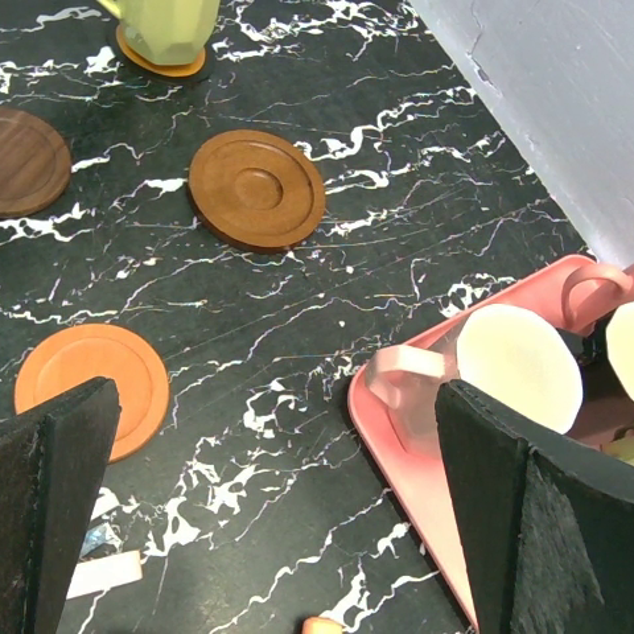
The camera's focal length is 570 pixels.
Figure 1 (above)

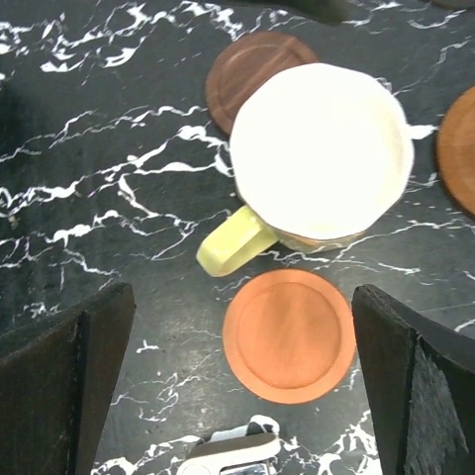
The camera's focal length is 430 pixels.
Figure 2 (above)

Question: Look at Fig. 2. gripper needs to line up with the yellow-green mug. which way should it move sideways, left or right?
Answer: right

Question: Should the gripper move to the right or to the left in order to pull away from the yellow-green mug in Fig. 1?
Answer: right

